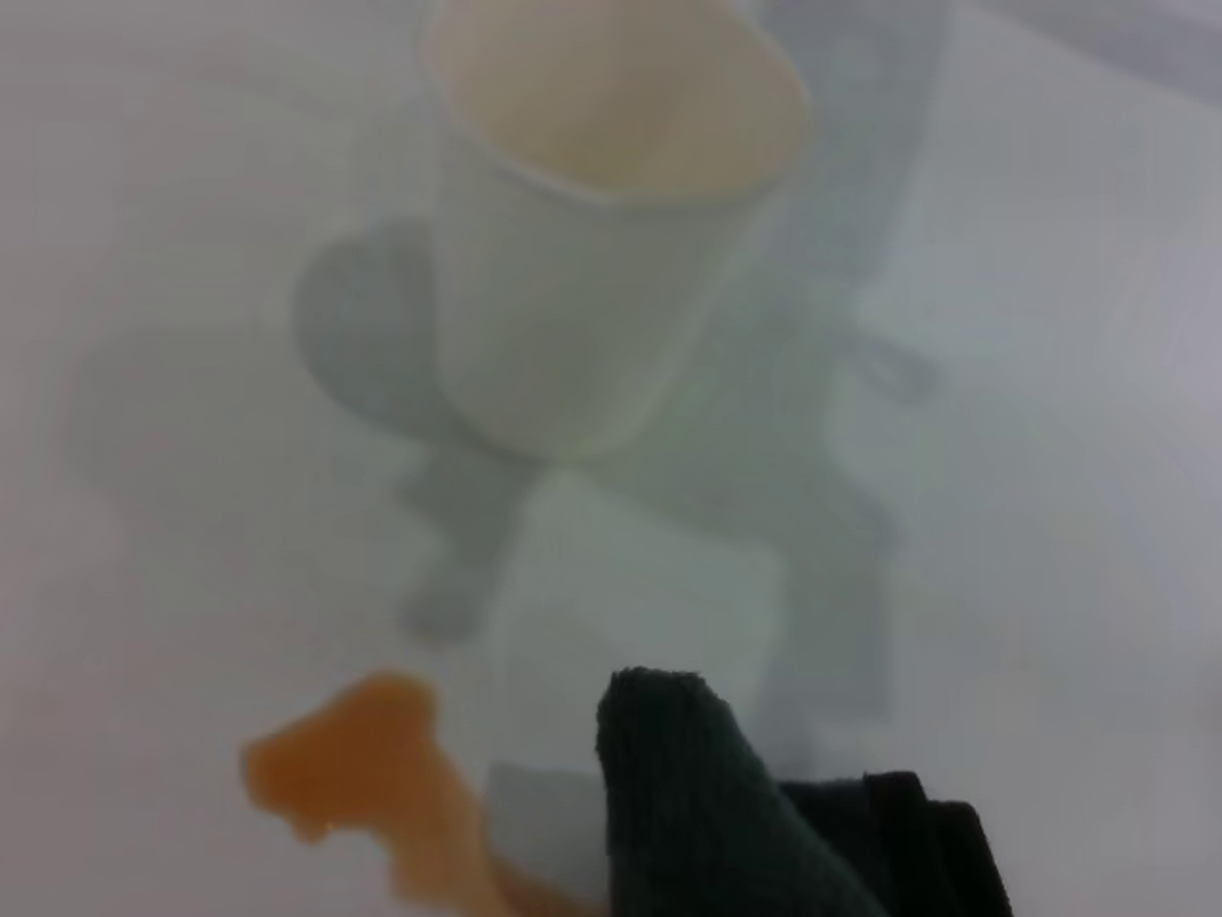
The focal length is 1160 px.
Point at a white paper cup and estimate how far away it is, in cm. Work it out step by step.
Pixel: (621, 132)
Endpoints: (436, 229), (743, 229)
Span in the image = 743 - 436 = 307 px
True span ≈ 5.8 cm
Depth = focal length × true span / span in the image = 1160 × 5.8 / 307 = 21.9 cm
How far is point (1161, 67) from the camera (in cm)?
42.2
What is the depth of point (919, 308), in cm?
31.1
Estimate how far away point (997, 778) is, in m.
0.23
